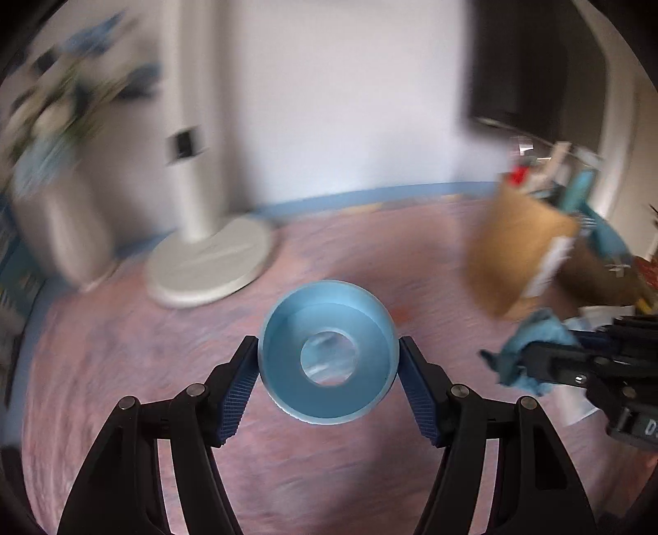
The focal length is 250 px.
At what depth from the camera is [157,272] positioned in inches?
8.97

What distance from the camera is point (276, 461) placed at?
12.6cm

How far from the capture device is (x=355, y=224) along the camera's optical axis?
31.8cm

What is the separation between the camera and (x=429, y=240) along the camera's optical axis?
296mm

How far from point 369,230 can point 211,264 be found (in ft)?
0.62

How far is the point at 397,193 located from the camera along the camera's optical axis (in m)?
0.41

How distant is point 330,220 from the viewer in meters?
0.33

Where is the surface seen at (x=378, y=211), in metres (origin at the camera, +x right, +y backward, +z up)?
(0.075, -0.351, 0.090)

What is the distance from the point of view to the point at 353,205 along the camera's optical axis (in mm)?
369

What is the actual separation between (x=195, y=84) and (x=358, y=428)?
39.6 cm

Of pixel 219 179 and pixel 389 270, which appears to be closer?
pixel 389 270

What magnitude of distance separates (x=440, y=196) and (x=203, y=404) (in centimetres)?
45.4

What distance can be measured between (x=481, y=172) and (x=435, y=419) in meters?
0.61

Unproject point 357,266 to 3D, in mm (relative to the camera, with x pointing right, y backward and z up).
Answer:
(32, -258, 9)

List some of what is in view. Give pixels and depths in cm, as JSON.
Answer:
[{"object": "white pedestal", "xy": [209, 268], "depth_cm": 23.5}]

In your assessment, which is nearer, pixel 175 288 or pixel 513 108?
pixel 175 288

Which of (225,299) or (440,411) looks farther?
(225,299)

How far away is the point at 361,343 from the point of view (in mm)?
114
